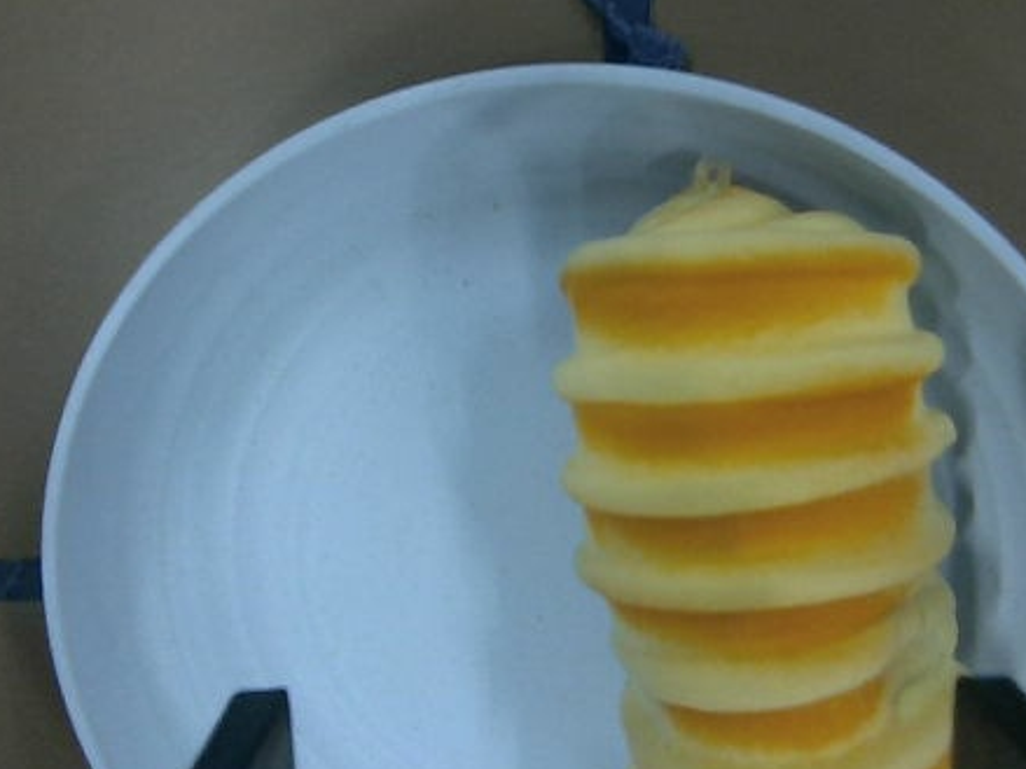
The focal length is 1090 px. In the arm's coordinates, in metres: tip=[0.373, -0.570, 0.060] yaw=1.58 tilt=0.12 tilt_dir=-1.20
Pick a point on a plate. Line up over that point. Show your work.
Plate: pixel (314, 433)
Spot straight below the gripper: (620, 637)
Gap right in the image: about -0.063 m
Gap up in the image: about 0.026 m
Image right, in the arm's axes = (cos(yaw), sin(yaw)) = (cos(1.58), sin(1.58)) = (-0.009, 1.000)
Image up, in the arm's axes = (-sin(yaw), cos(yaw)) = (-1.000, -0.009)
Move = gap right * image right + gap up * image up = -0.063 * (-0.009, 1.000) + 0.026 * (-1.000, -0.009) = (-0.025, -0.063) m
Target = tip + move = (0.373, -0.570) + (-0.025, -0.063) = (0.348, -0.633) m
Distance to move = sqrt((-0.025)^2 + (-0.063)^2) = 0.068 m
Lined up already (within 0.02 m)? 0.068 >= 0.02, so no
